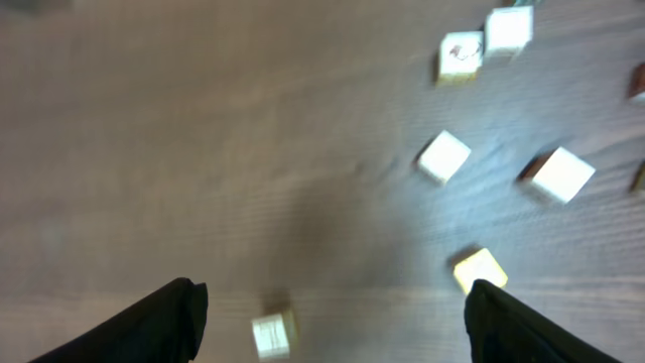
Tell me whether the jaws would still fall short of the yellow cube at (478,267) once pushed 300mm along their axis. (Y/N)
N
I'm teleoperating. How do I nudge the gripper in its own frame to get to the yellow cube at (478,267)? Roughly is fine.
5in right, 4in down, 5in forward
